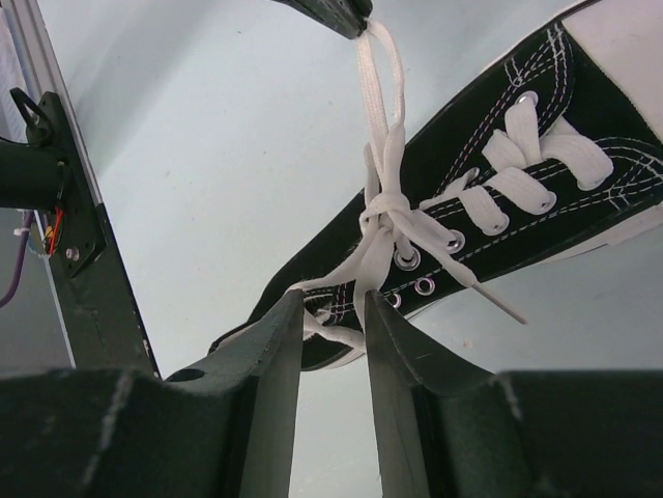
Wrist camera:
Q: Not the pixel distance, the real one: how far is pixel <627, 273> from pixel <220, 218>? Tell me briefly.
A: 247 millimeters
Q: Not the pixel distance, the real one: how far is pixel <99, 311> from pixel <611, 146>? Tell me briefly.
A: 413 millimeters
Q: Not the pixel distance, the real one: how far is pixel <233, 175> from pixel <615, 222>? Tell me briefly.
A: 233 millimeters
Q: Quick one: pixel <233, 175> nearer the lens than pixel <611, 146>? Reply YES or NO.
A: NO
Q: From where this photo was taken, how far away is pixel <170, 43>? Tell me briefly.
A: Approximately 335 millimeters.
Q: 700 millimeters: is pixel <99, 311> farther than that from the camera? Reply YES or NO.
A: NO
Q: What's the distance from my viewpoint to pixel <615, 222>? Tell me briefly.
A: Roughly 143 millimeters from the viewpoint.
